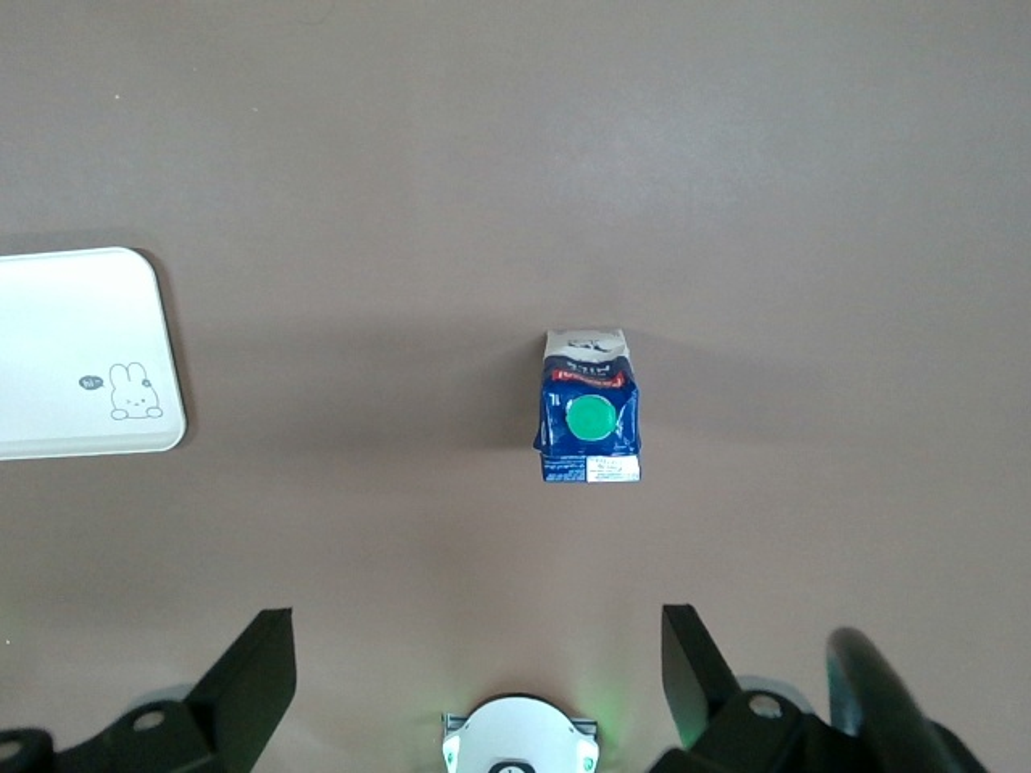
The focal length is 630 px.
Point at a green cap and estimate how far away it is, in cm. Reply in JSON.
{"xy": [588, 414], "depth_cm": 44.7}
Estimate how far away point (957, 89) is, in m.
0.551
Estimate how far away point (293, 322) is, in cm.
64.3
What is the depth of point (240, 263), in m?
0.631
